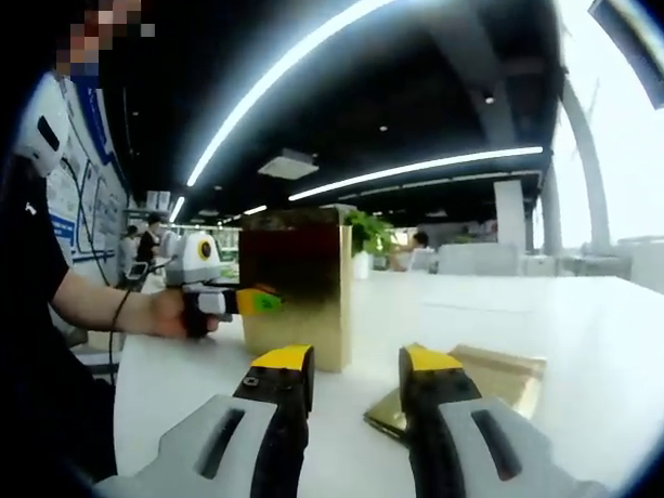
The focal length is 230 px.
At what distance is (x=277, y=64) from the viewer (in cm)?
160.7

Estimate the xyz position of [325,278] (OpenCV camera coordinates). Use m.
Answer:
(-0.006, 0.029, 0.225)

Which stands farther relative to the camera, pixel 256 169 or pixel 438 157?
pixel 256 169

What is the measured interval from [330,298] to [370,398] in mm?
105

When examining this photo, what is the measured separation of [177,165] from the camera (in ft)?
13.27

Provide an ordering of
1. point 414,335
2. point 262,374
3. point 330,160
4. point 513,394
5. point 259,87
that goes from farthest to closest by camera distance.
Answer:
point 330,160
point 259,87
point 414,335
point 513,394
point 262,374

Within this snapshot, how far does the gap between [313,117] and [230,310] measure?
11.214ft

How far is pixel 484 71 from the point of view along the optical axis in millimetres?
1575

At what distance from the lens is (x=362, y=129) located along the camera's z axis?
327.3 cm

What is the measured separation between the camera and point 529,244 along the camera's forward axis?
4005 millimetres

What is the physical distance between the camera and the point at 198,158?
3.94 meters

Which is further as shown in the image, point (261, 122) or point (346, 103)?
point (261, 122)

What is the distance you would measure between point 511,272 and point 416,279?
57.6 cm

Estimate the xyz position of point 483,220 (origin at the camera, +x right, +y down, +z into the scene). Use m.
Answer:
(3.508, -0.663, 4.494)

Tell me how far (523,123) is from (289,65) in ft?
11.08

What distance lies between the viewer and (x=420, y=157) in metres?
3.94

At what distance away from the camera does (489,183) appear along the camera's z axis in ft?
14.40

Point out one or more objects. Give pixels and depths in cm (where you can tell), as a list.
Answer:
- mask box (291,290): 23.6 cm
- white worktop (573,320)
